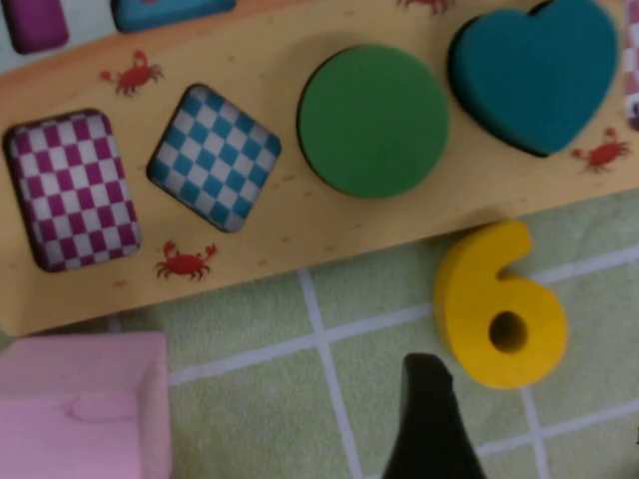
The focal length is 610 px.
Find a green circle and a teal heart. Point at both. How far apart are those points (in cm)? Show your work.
Green circle: at (371, 120), depth ~ 14.0 cm
Teal heart: at (534, 70), depth ~ 14.4 cm
Offset across the image ~ 4.0 cm
Depth offset = 14.4 - 14.0 = 0.4 cm
Straight-line distance = sqrt(offset across the image**2 + depth offset**2) = sqrt(4.0**2 + 0.4**2) = 4.0 cm
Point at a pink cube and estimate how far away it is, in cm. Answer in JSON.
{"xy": [81, 404], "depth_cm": 12.5}
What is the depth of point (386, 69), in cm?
13.9
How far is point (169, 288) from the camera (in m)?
0.146
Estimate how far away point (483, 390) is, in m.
0.176
